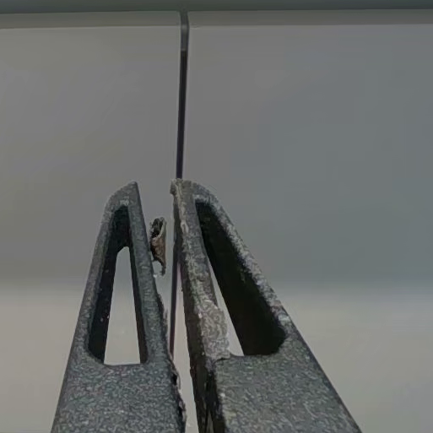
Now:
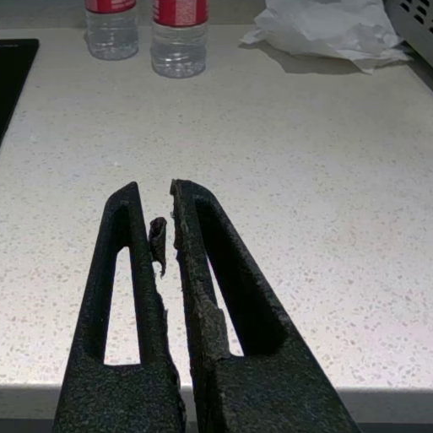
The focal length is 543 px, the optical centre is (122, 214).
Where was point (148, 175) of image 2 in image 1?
out of view
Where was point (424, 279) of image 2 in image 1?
out of view
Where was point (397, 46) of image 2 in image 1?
out of view
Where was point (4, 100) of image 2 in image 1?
out of view
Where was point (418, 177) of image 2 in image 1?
out of view
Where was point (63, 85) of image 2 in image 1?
out of view
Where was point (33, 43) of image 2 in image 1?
out of view
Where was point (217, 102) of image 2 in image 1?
out of view
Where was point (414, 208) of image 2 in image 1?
out of view
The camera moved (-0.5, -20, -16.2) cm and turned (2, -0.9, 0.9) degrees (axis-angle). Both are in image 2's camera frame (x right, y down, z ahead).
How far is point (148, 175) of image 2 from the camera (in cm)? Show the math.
In image 1: out of view, so can't triangulate
Depth by eye ≈ 46.4 cm
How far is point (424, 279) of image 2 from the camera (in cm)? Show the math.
In image 1: out of view, so can't triangulate
Depth by eye ≈ 36.3 cm
